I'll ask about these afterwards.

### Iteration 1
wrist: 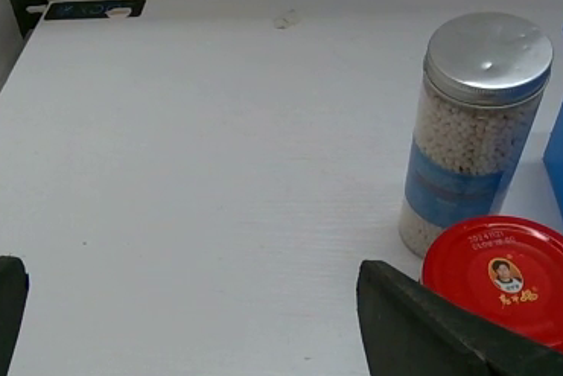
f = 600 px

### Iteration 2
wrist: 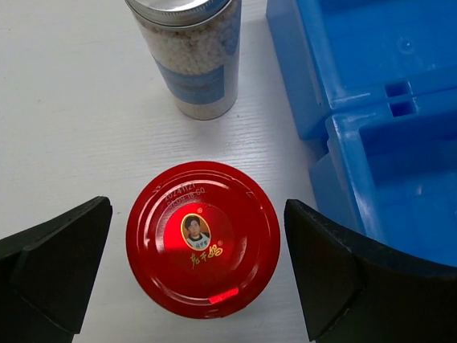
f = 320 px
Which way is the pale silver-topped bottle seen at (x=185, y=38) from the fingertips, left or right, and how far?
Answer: left: 0.6 cm
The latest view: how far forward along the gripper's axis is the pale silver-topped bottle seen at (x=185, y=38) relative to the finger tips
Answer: 6.8 cm
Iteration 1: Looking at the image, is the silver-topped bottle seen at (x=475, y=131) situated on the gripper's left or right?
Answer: right
